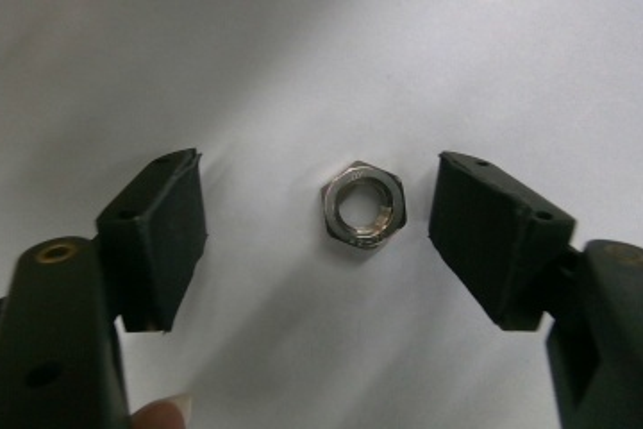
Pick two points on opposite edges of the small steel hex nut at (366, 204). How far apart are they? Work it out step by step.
True span ≈ 2.1 cm
Edge pixels: (323, 209), (405, 200)
Span in pixels = sqrt((405 - 323)^2 + (209 - 200)^2) = 82 px
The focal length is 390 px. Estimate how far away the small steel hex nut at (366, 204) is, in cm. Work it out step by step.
Depth = focal length * true span / span in pixels = 390 * 2.1 / 82 = 10.0 cm
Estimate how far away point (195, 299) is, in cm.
11.2
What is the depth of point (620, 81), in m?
0.107
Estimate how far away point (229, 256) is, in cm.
11.1
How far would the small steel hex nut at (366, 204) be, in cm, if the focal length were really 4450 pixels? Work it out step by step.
Depth = focal length * true span / span in pixels = 4450 * 2.1 / 82 = 114.0 cm
